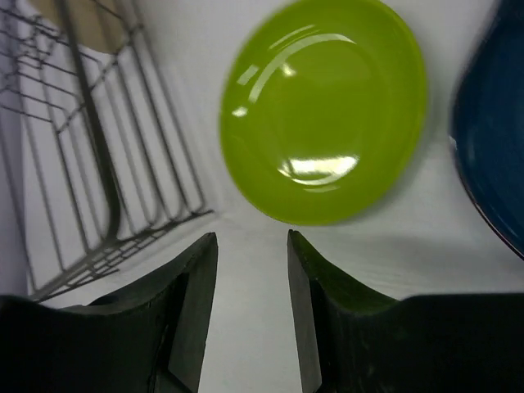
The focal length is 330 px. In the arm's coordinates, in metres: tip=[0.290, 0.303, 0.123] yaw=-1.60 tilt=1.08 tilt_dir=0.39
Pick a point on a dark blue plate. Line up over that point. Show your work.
Dark blue plate: at (488, 112)
Going straight down, the gripper lands at: (340, 232)
Offset right in the image ~ 0.089 m
Offset up in the image ~ 0.061 m
Image right, in the arm's axes = (cos(yaw), sin(yaw)) = (cos(-1.60), sin(-1.60)) = (-0.029, -1.000)
Image up, in the arm's axes = (-sin(yaw), cos(yaw)) = (1.000, -0.029)
Move = offset right * image right + offset up * image up = 0.089 * (-0.029, -1.000) + 0.061 * (1.000, -0.029) = (0.058, -0.091) m
Goal = tip + move = (0.290, 0.303) + (0.058, -0.091) = (0.348, 0.212) m
Length of the move = sqrt(0.058**2 + (-0.091)**2) = 0.108 m
Lined up before moving (within 0.02 m)? 0.108 >= 0.02, so no
